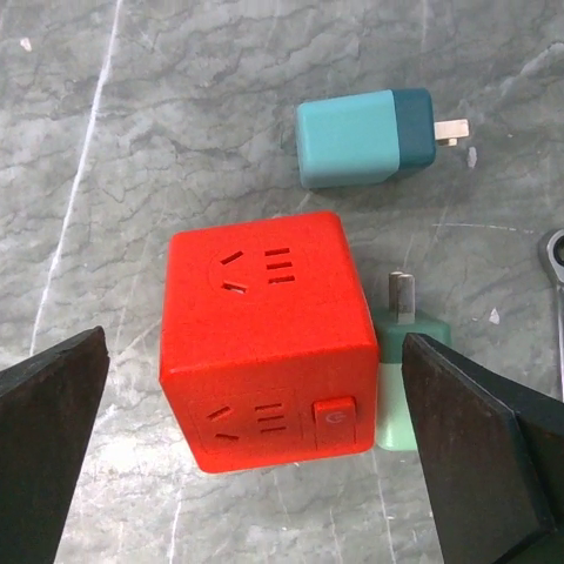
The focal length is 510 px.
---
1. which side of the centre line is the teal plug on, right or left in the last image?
Right.
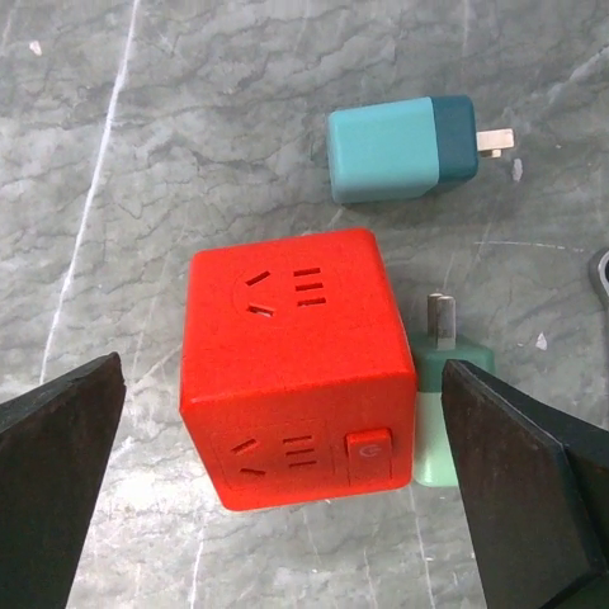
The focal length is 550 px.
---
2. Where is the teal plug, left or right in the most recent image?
Right.
